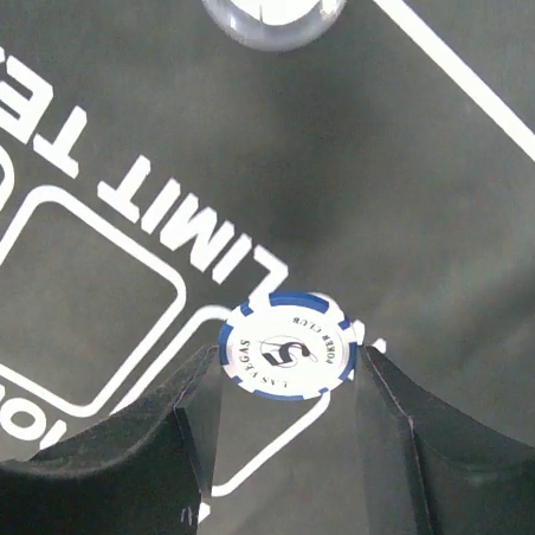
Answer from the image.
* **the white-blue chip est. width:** 4.0 centimeters
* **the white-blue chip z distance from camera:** 14.7 centimeters
